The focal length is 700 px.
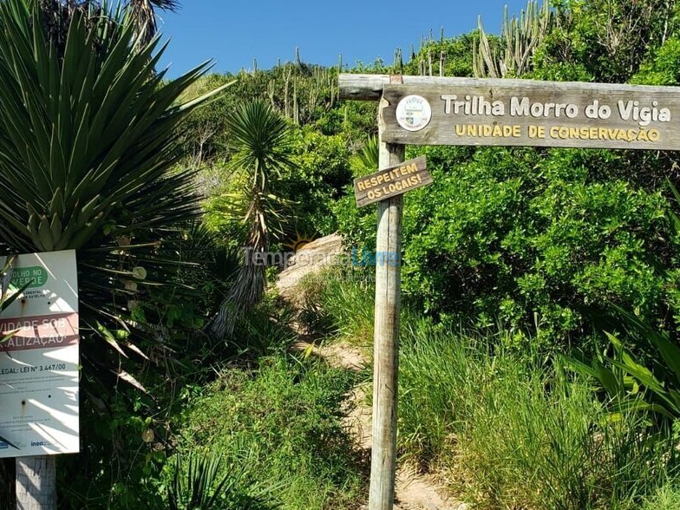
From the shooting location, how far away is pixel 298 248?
1229cm

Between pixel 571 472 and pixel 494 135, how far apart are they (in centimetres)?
210

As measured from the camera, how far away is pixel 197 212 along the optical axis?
351 centimetres

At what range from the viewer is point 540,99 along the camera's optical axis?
4.32 metres

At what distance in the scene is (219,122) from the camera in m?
25.1

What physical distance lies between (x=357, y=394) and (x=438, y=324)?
1086 mm

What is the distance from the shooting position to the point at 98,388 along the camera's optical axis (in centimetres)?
315

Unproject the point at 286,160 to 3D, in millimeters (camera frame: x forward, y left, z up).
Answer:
(10681, 818, 1439)

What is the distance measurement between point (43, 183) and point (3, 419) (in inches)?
39.6

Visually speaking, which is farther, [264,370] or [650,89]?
[264,370]

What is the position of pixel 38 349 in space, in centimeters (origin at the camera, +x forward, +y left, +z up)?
(295, 129, -40)

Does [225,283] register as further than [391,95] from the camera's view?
Yes

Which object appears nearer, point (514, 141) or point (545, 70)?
point (514, 141)

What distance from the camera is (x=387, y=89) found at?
13.7 ft

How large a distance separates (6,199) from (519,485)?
11.5 ft

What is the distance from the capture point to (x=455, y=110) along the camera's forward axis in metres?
4.24

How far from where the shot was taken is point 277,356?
7.54 meters

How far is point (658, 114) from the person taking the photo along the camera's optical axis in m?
4.48

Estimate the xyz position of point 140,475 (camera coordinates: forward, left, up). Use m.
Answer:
(3.25, 0.93, -1.03)

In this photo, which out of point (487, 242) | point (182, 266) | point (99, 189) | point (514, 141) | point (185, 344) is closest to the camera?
point (99, 189)

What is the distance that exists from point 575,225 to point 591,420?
65.4 inches

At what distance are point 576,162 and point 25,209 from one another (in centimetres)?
461

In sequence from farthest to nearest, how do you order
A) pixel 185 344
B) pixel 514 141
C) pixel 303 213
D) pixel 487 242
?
pixel 303 213
pixel 185 344
pixel 487 242
pixel 514 141
